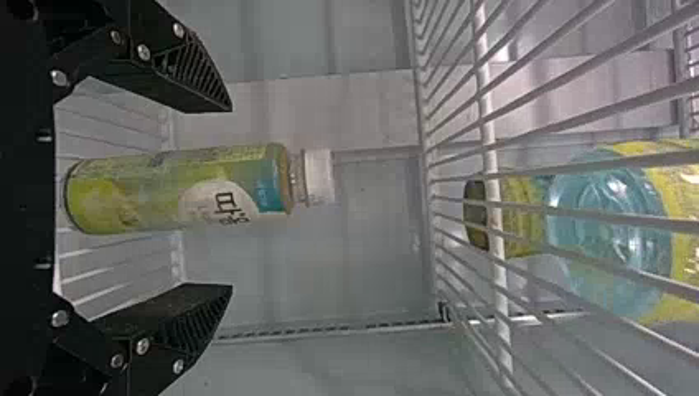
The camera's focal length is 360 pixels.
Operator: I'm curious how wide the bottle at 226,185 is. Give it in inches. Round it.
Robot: Roughly 2 in
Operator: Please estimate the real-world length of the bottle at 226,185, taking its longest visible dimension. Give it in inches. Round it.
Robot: Roughly 7 in
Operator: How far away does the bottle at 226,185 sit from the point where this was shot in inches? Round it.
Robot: Roughly 9 in
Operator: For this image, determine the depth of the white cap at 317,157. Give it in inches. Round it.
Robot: Roughly 10 in
